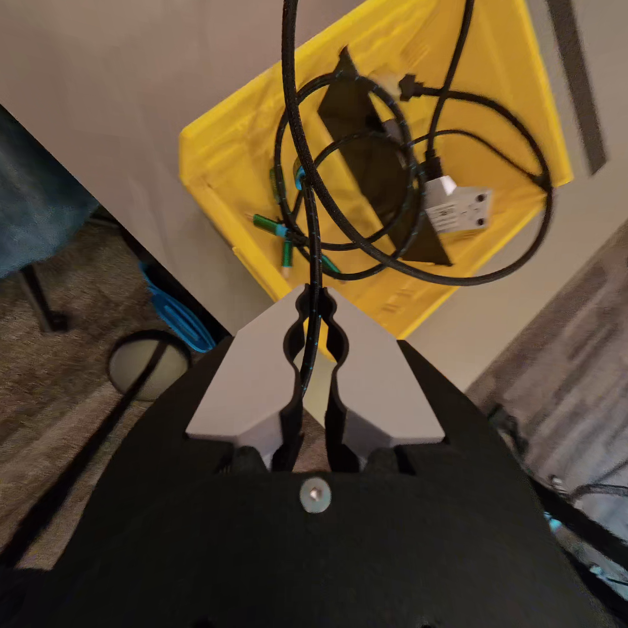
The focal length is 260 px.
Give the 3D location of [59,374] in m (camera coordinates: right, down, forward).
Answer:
(-0.785, 0.186, 0.812)

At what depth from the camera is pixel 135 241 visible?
1.991 feet

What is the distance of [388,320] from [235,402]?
0.203 meters

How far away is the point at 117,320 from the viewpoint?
837 millimetres

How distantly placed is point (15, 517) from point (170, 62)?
135.2cm

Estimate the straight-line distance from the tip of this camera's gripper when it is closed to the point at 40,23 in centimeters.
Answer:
29.6

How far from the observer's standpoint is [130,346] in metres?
0.838

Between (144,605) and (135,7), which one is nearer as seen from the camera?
(144,605)

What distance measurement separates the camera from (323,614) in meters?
0.037

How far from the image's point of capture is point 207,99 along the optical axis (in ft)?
0.793

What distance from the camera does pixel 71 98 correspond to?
8.36 inches

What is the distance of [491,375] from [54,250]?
69.00 inches

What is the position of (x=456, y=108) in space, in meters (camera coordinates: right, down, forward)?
(0.152, -0.220, 0.282)

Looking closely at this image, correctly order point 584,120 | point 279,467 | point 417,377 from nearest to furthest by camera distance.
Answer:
point 417,377, point 279,467, point 584,120

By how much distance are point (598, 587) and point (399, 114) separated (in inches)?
103.14

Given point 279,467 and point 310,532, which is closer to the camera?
point 310,532

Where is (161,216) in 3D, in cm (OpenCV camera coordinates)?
(-14.2, -9.1, 24.5)

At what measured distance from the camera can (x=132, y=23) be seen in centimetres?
21.6

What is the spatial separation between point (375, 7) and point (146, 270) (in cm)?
64.5

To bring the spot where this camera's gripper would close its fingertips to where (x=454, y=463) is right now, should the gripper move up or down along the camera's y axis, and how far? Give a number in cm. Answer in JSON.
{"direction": "down", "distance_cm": 4.8}

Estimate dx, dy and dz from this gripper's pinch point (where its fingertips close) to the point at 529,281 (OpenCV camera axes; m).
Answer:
(0.336, -0.036, 0.260)

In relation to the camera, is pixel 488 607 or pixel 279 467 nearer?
pixel 488 607

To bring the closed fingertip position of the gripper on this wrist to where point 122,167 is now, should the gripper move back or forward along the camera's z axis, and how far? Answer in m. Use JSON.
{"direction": "forward", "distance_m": 0.078}

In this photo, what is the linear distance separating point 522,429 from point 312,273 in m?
2.082

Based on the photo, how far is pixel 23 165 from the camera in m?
0.246

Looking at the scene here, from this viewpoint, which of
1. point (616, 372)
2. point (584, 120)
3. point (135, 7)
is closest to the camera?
point (135, 7)

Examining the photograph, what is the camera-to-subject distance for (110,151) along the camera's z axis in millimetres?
226
